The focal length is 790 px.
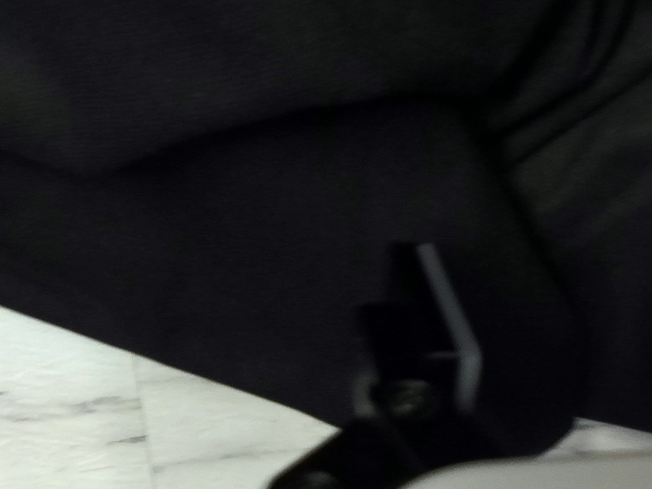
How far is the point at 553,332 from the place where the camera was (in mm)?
208

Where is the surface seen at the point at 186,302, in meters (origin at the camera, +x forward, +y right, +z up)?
(0.208, -0.037, -0.016)

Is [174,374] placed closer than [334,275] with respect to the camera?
No

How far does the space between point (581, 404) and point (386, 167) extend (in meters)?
0.100

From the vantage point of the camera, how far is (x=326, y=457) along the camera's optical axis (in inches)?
4.26

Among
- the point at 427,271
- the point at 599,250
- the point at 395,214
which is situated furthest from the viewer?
the point at 599,250

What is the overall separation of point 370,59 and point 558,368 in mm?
107

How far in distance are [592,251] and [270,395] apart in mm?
95

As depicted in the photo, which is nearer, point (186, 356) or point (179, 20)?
point (179, 20)

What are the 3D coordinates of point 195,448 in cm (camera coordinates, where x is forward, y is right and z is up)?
(27.0, -4.6, -7.1)

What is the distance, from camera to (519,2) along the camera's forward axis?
15.8 centimetres

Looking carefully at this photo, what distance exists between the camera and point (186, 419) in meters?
0.264

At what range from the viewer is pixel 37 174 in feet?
0.614

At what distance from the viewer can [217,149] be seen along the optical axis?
18.1 centimetres

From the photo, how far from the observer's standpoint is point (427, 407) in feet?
0.362

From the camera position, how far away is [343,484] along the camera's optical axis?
0.337ft

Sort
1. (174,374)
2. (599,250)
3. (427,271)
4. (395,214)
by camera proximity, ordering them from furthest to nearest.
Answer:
1. (174,374)
2. (599,250)
3. (395,214)
4. (427,271)

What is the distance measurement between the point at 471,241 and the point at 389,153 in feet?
0.097

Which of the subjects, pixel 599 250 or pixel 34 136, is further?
pixel 599 250

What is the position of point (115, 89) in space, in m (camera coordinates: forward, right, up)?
(0.158, -0.043, 0.031)

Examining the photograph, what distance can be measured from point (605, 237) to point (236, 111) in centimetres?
10.4

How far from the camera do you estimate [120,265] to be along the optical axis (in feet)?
0.663

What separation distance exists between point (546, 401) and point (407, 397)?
0.385 feet
